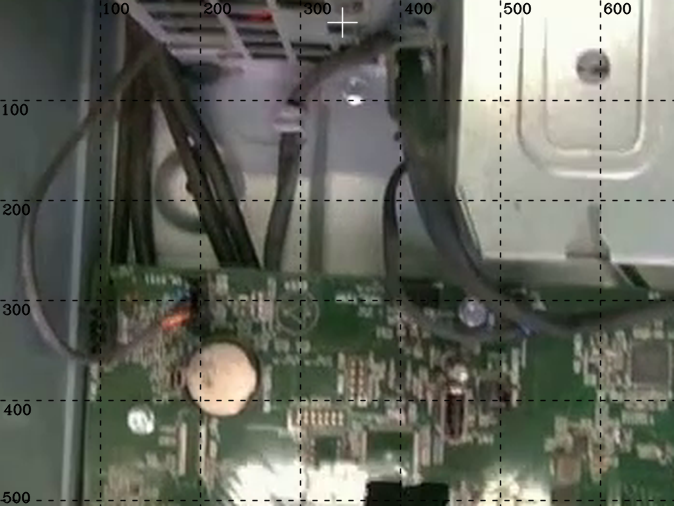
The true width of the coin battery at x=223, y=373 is 0.021 m.
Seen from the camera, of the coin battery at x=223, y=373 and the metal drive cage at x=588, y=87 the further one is the coin battery.
